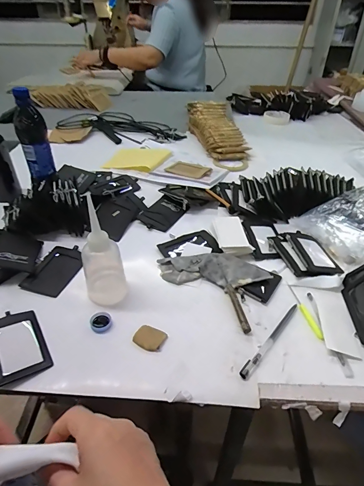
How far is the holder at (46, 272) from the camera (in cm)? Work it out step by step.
Endpoints: (77, 246), (33, 292)
Real size ~ 11.3 cm
Size in pixels = sqrt((77 - 33)**2 + (292 - 246)**2) = 64 px
Focal length ~ 320 px
Distance from the camera = focal length * real size / size in pixels = 320 * 11.3 / 64 = 56.5 cm
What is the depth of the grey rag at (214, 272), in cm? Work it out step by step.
Endpoints: (160, 273), (271, 273)
Real size ~ 19.3 cm
Size in pixels = 271 - 160 = 111 px
Distance from the camera = focal length * real size / size in pixels = 320 * 19.3 / 111 = 55.6 cm
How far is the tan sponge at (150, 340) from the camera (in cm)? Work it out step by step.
Endpoints: (135, 331), (162, 345)
Real size ~ 4.3 cm
Size in pixels = sqrt((162 - 135)**2 + (345 - 331)**2) = 30 px
Distance from the camera = focal length * real size / size in pixels = 320 * 4.3 / 30 = 45.9 cm
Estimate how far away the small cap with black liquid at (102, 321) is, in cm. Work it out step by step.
Endpoints: (89, 322), (112, 322)
Real size ~ 3.3 cm
Size in pixels = 112 - 89 = 23 px
Distance from the camera = focal length * real size / size in pixels = 320 * 3.3 / 23 = 45.9 cm
